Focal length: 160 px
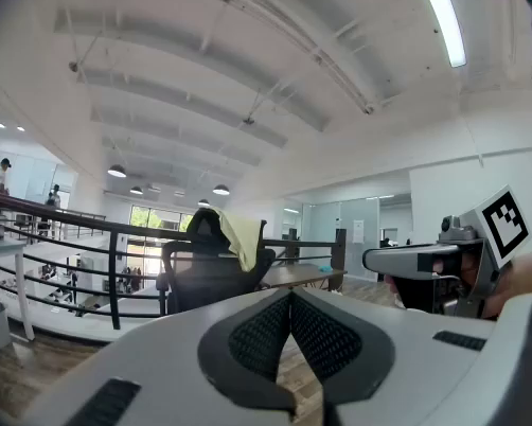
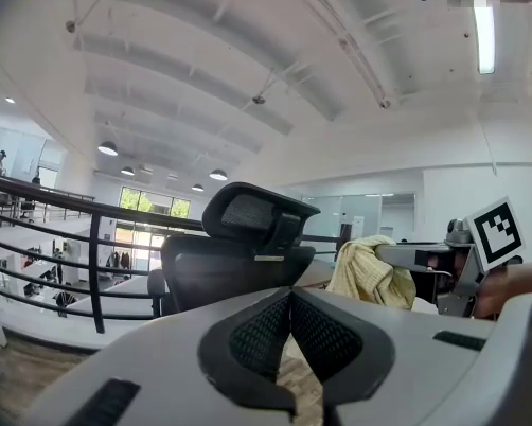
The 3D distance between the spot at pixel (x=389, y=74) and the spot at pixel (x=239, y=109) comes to 3.15 meters.
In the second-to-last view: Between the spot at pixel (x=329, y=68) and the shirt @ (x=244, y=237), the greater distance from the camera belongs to the spot at pixel (x=329, y=68).
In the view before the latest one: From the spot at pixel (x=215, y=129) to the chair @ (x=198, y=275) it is 4.27 meters.
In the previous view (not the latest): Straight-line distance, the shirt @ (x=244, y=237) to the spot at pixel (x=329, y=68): 2.62 meters.
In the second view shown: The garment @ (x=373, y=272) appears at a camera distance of 0.17 meters.
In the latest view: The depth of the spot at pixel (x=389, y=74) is 1.49 meters.
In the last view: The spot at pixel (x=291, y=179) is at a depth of 3.69 meters.
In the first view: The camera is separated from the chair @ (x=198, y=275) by 0.66 meters.
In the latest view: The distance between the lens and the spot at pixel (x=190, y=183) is 6.29 meters.
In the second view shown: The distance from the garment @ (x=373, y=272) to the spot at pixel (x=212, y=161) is 6.12 meters.
